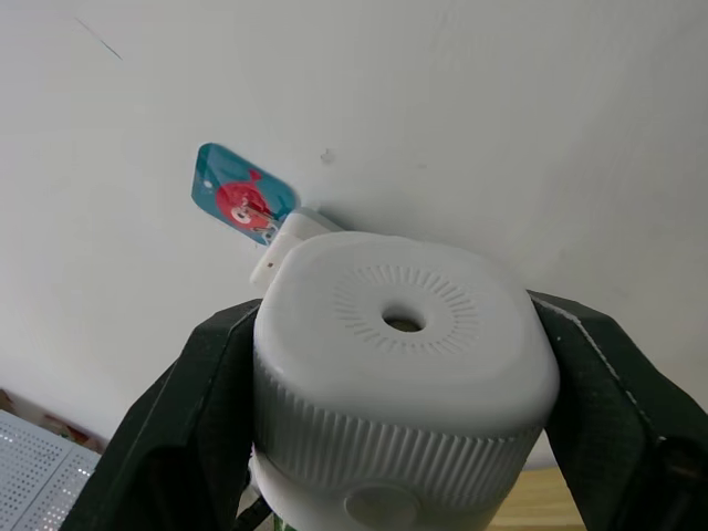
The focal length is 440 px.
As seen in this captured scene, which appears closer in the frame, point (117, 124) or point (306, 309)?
point (306, 309)

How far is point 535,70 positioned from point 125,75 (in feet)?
0.791

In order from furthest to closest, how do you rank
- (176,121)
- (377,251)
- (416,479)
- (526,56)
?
(176,121)
(526,56)
(377,251)
(416,479)

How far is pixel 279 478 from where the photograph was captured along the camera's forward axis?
0.249 feet

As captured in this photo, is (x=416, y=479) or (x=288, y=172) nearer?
(x=416, y=479)

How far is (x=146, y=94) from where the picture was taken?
0.880 feet

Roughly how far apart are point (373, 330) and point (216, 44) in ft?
0.731

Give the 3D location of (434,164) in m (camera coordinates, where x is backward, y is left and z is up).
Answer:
(-0.249, -0.048, 0.059)

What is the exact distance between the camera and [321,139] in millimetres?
258

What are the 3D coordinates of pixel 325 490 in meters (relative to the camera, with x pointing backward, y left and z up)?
(-0.071, 0.004, -0.037)

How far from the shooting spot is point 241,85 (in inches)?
9.81

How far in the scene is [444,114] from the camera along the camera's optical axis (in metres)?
0.223

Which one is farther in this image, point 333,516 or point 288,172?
point 288,172

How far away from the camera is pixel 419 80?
0.214m

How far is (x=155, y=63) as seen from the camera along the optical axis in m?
0.258

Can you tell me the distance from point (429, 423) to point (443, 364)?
0.035 ft

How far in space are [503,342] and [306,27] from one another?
197 mm

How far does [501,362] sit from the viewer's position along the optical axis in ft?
0.235

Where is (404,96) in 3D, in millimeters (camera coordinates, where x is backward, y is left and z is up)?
(-223, -28, 89)

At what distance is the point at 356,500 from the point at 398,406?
20mm

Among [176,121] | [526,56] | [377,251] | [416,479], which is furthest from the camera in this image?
[176,121]

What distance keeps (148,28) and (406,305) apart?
24.7 cm

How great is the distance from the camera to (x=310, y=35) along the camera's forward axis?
0.705 ft
